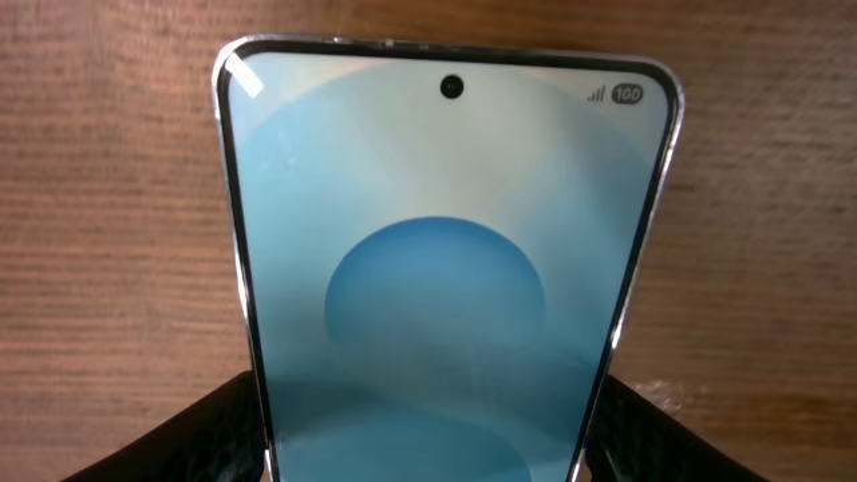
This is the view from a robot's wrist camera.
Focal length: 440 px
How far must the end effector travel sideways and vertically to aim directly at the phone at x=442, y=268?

0.1 inches to the right / 1.4 inches up.

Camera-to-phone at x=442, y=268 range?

3.0 inches.

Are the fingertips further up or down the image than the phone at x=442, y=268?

Down.

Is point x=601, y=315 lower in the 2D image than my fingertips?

No.

